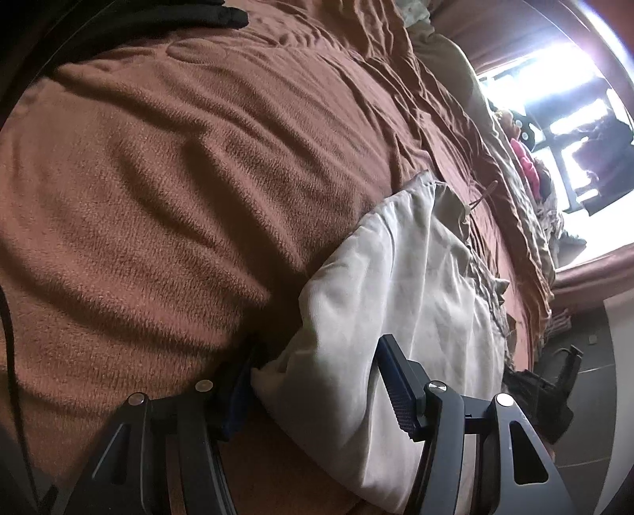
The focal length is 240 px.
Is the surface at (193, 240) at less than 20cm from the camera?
yes
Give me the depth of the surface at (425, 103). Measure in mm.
452
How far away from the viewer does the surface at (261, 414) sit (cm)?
9.4
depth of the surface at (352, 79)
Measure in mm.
247
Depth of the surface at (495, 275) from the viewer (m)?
0.409
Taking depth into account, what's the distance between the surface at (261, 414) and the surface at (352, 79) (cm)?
36.5
